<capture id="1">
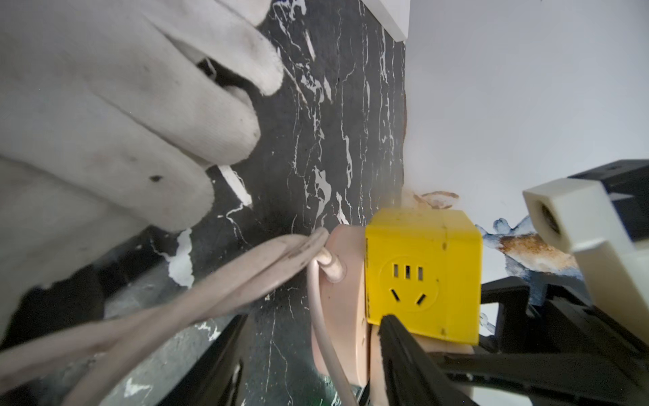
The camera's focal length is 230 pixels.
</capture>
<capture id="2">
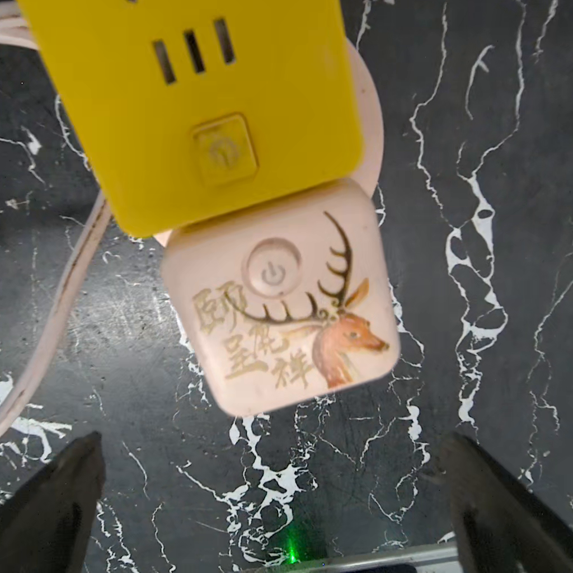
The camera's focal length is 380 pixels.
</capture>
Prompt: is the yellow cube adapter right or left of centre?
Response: left

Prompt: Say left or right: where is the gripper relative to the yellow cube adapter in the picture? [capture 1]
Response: left

